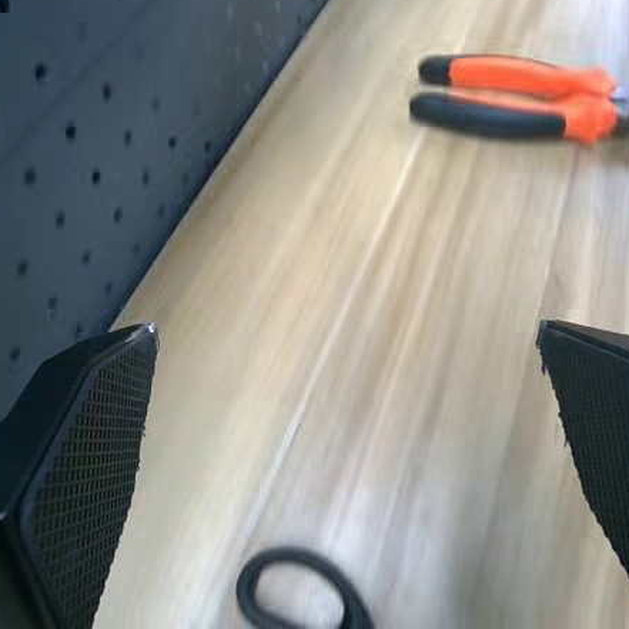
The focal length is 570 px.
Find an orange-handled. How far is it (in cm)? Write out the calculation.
Pixel: (471, 72)
Endpoints: (421, 63), (615, 88)
Span in the image = √((615 - 421)² + (88 - 63)²) = 196 px
Actual span ≈ 9.7 cm
Depth = focal length × actual span / span in the image = 570 × 9.7 / 196 = 28.2 cm
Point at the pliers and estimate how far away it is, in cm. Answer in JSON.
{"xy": [579, 104], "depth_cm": 26.8}
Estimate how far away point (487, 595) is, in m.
0.177
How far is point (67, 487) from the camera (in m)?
0.066
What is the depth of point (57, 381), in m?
0.074
